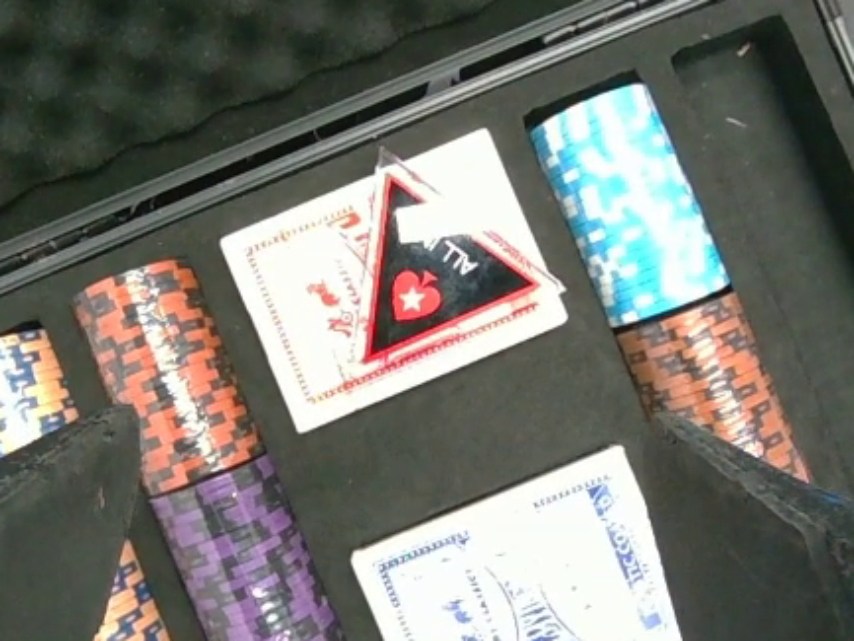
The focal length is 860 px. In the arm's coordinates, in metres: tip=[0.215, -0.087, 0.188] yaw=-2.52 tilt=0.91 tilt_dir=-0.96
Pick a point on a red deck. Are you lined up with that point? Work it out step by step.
Red deck: pixel (314, 340)
Where the gripper would land if lowered vertically: (388, 399)
Gap right in the picture: about -0.023 m
Gap up in the picture: about 0.018 m
Picture right, in the arm's axes = (cos(yaw), sin(yaw)) = (cos(-2.52), sin(-2.52)) = (-0.813, -0.582)
Picture up, in the arm's axes = (-sin(yaw), cos(yaw)) = (0.582, -0.813)
Move = gap right * picture right + gap up * picture up = -0.023 * (-0.813, -0.582) + 0.018 * (0.582, -0.813) = (0.029, -0.001) m
Goal = tip + move = (0.215, -0.087) + (0.029, -0.001) = (0.244, -0.088) m
Distance to move = sqrt(0.029^2 + (-0.001)^2) = 0.029 m
Lined up (within 0.02 m)? 0.029 >= 0.02, so no
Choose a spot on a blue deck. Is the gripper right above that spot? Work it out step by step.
Blue deck: pixel (517, 596)
Where the gripper would land if lowered vertically: (388, 399)
Gap right in the picture: about 0.039 m
Gap up in the picture: about -0.060 m
Picture right, in the arm's axes = (cos(yaw), sin(yaw)) = (cos(-2.52), sin(-2.52)) = (-0.813, -0.582)
Picture up, in the arm's axes = (-sin(yaw), cos(yaw)) = (0.582, -0.813)
Move = gap right * picture right + gap up * picture up = 0.039 * (-0.813, -0.582) + (-0.060) * (0.582, -0.813) = (-0.067, 0.026) m
Goal = tip + move = (0.215, -0.087) + (-0.067, 0.026) = (0.148, -0.061) m
Distance to move = sqrt((-0.067)^2 + 0.026^2) = 0.072 m
Lined up (within 0.02 m)? 0.072 >= 0.02, so no
